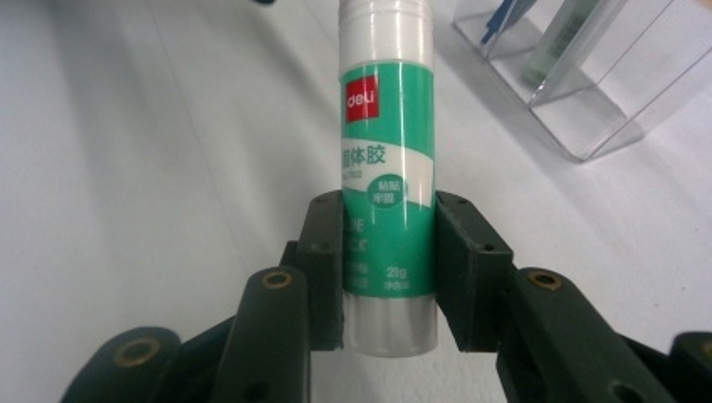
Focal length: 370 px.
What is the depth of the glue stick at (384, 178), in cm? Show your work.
True span ≈ 2.0 cm
Opposite edges: (343, 179), (432, 177)
Span in the image = √((432 - 343)² + (179 - 177)²) = 89 px
Distance from the camera = focal length × true span / span in the image = 370 × 2.0 / 89 = 8.3 cm
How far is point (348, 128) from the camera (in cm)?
8.1
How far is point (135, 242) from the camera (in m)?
0.145
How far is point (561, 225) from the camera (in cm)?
17.1
